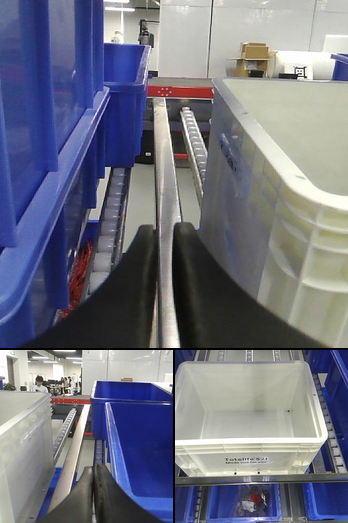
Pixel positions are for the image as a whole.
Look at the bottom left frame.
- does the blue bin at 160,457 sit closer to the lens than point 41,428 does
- no
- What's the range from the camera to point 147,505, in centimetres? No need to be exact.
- 18 centimetres
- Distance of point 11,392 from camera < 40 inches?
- yes
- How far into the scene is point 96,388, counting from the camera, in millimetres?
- 1023 millimetres
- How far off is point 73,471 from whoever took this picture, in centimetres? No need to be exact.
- 46 centimetres
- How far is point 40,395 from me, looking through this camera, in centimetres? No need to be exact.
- 44 centimetres
